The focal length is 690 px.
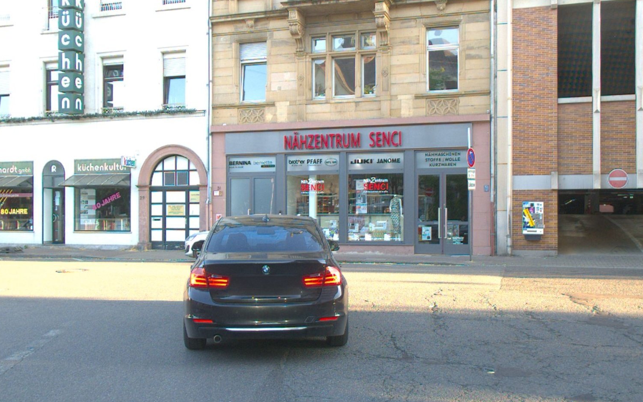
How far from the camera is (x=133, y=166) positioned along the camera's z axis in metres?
27.7

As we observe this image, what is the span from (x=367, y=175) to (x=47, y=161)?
13.5 metres

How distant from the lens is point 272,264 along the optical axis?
6.75 meters

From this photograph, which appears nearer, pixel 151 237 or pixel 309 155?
pixel 309 155

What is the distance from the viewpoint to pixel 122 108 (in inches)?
1359

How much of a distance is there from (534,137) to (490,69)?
2.67 metres

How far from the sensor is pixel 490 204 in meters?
23.8

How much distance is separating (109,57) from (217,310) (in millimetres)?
24042

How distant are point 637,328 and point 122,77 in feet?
99.0

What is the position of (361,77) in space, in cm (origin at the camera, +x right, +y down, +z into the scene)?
(146, -430, 2536)

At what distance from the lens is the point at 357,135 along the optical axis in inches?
990

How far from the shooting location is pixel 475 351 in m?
7.42

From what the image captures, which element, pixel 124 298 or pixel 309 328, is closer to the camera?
pixel 309 328

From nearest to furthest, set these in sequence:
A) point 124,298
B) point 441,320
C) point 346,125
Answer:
point 441,320 → point 124,298 → point 346,125

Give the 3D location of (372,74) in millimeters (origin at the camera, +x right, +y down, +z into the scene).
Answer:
(2267, -5353, 31016)

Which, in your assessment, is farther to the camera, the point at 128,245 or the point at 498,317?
the point at 128,245

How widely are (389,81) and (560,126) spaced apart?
19.8 ft

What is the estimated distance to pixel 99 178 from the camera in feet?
92.2

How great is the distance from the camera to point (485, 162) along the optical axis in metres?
23.9

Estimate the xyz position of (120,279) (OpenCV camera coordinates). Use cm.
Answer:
(-444, 166, 1529)

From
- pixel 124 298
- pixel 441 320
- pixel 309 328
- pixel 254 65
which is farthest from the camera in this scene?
pixel 254 65

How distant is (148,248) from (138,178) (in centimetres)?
270

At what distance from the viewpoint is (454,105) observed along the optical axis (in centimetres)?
2428
